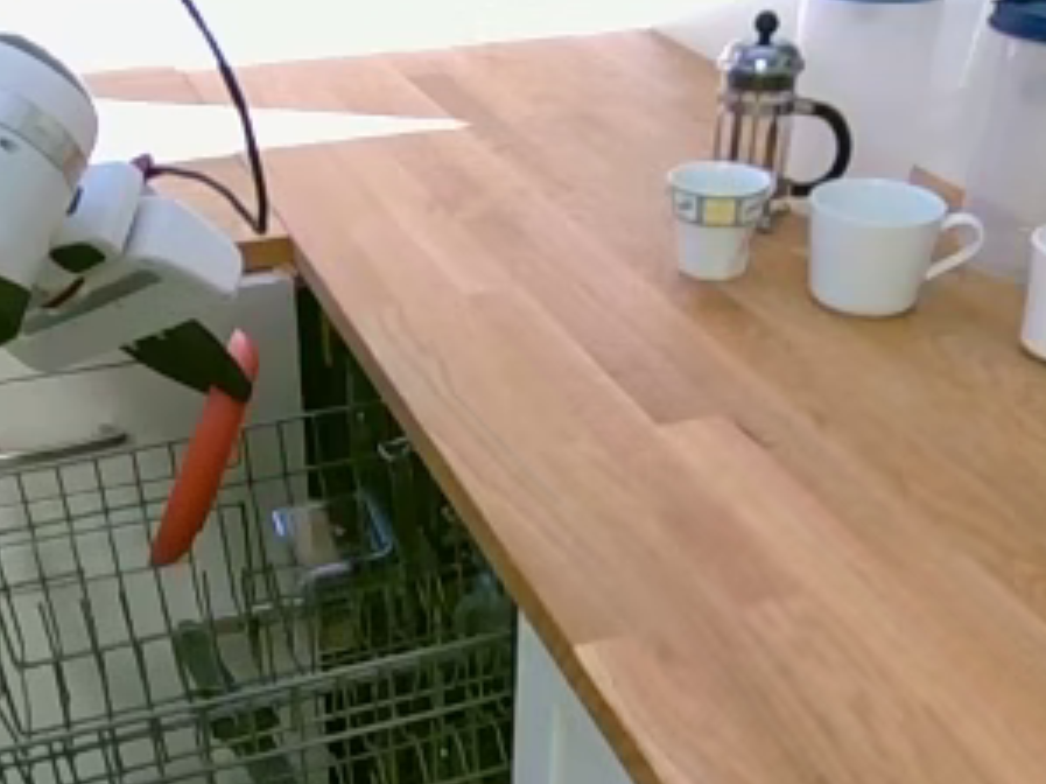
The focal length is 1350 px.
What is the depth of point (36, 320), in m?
0.91
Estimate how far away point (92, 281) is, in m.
0.84
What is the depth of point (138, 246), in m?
0.81
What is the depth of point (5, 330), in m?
0.70
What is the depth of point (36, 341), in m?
0.93
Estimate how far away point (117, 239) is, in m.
0.80
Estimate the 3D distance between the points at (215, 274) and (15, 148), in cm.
16.9
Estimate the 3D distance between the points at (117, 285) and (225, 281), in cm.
7.2
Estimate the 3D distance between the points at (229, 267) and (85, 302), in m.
0.10
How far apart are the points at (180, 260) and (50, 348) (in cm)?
16.2
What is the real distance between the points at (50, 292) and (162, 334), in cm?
9.7
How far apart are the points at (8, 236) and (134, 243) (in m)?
0.13
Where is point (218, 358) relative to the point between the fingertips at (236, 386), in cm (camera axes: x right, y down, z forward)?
-0.8, -1.7, -2.9
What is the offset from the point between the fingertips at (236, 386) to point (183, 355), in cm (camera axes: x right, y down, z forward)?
-2.8, -1.7, -5.2
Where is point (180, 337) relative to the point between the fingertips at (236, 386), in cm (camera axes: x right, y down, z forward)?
-2.7, -2.7, -6.8
